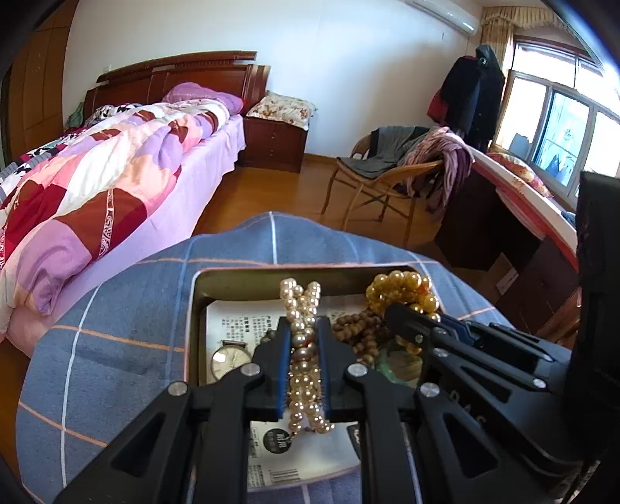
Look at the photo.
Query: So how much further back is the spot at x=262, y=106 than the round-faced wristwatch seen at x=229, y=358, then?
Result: 1410 mm
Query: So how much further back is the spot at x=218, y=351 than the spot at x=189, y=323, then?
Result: 24 mm
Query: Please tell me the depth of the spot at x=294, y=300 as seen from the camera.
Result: 118 mm
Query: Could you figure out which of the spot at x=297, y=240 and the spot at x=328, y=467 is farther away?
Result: the spot at x=297, y=240
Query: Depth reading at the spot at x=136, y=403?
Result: 115 mm
